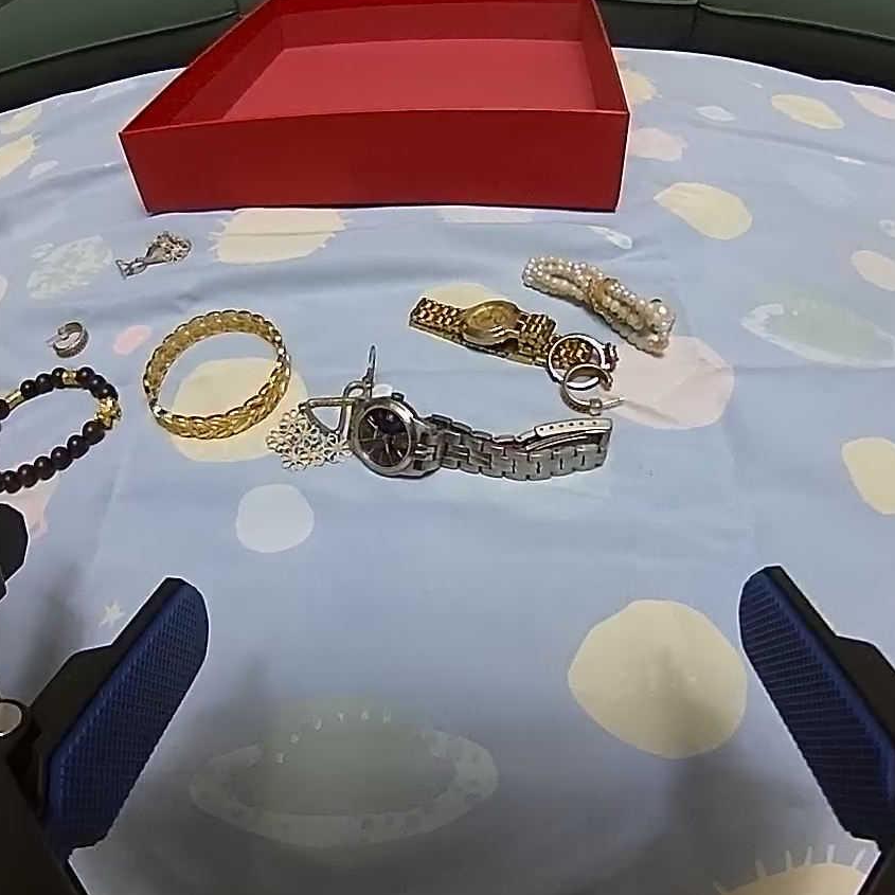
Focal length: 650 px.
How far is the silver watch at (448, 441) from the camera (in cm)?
20.3
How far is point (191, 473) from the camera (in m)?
0.199
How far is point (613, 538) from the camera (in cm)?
17.9
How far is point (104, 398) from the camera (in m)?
0.222
